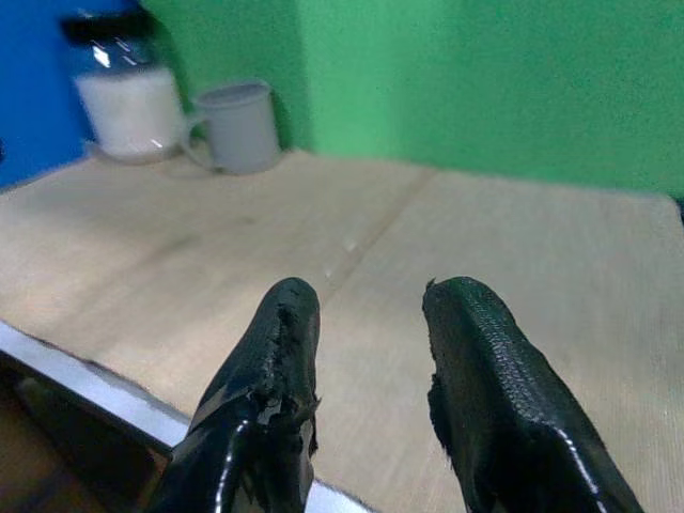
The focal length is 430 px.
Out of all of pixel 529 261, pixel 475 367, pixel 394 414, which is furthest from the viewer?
pixel 529 261

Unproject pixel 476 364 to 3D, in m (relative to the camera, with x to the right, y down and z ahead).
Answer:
(0.021, 0.018, 0.068)

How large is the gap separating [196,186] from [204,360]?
270 millimetres

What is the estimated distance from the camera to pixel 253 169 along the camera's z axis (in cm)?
50.4

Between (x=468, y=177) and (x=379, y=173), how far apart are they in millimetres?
94

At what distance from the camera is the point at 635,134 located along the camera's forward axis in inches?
14.38

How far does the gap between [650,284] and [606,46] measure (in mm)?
191

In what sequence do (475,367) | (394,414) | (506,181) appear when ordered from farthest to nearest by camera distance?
(506,181)
(394,414)
(475,367)

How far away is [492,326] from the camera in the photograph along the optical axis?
0.073 metres

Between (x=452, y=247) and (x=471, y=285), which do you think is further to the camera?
(x=452, y=247)

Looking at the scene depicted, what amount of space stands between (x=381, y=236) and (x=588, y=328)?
172mm

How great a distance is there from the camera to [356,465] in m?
0.212

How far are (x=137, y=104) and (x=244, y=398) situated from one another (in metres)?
0.569

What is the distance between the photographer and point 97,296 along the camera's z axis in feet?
1.114

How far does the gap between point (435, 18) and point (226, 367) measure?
0.412 metres

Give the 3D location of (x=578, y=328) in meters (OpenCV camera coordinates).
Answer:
(0.152, 0.049, 0.275)

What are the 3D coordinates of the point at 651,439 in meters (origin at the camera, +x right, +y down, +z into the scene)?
(0.152, 0.092, 0.211)

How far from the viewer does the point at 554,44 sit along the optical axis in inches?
14.16

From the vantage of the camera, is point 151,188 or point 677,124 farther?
point 151,188

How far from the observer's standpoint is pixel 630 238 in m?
0.343

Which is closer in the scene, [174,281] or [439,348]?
[439,348]

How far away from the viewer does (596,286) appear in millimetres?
304

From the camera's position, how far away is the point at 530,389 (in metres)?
0.061
